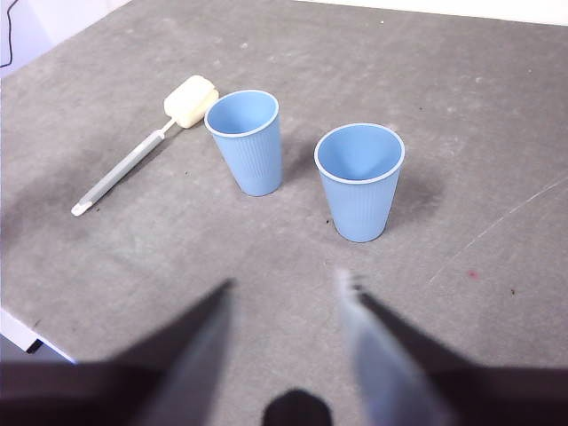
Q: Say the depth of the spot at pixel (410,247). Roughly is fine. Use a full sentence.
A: The camera sees the spot at pixel (410,247) at a depth of 0.42 m.
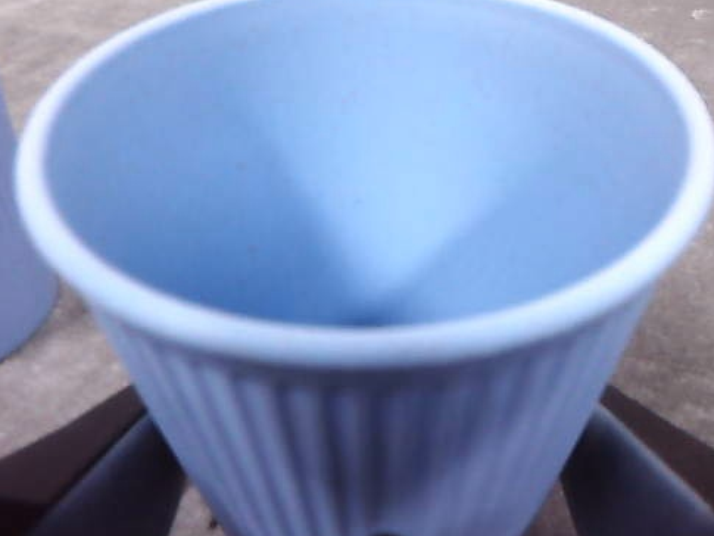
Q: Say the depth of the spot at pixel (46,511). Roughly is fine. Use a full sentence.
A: The camera sees the spot at pixel (46,511) at a depth of 0.09 m.
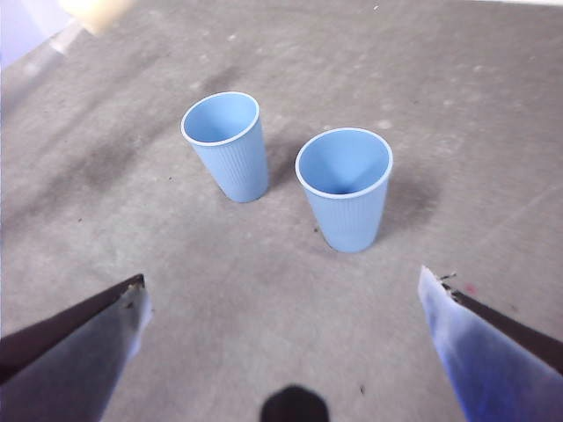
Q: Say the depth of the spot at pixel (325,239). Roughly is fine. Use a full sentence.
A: The camera sees the spot at pixel (325,239) at a depth of 0.42 m.
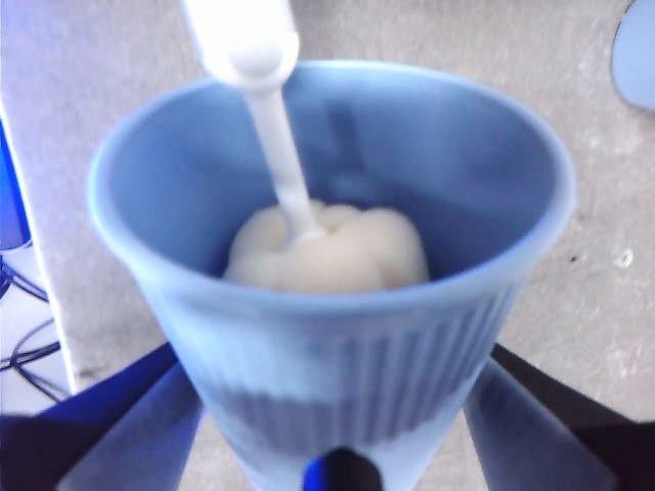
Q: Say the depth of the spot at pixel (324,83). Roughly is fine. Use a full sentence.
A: The camera sees the spot at pixel (324,83) at a depth of 0.11 m.
